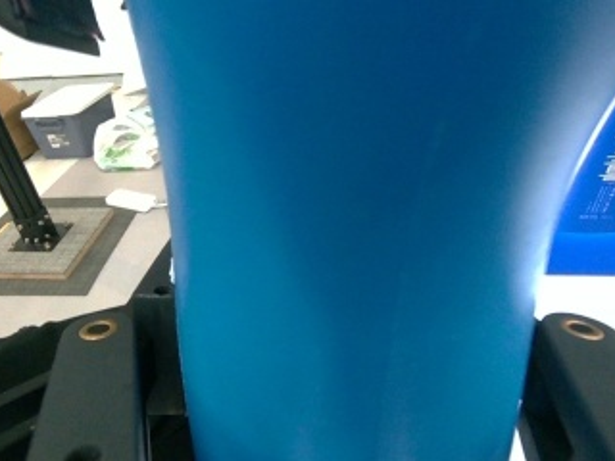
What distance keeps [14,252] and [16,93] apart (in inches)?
45.26

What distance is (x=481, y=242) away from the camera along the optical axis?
5.0 centimetres

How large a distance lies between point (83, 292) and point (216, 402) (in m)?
1.468

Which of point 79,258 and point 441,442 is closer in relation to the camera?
point 441,442

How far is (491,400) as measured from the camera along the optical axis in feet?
0.210

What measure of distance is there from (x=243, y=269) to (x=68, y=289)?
1.533 metres

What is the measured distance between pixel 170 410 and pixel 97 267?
153.0cm

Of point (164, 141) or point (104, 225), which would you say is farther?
point (104, 225)

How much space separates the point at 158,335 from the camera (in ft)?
0.258

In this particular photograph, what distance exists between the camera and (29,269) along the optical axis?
1.400 meters

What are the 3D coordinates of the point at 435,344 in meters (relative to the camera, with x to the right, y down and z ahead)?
(0.016, 0.015, 0.055)

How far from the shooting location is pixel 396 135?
4.2cm

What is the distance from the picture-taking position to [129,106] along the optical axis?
2447mm

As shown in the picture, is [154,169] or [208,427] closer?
[208,427]

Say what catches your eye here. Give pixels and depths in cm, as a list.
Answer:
- blue bottle (348,210): 4.6 cm

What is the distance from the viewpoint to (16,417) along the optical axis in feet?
0.207

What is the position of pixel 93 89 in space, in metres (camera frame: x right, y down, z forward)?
(-1.213, -0.802, 2.266)

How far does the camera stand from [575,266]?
0.349 metres
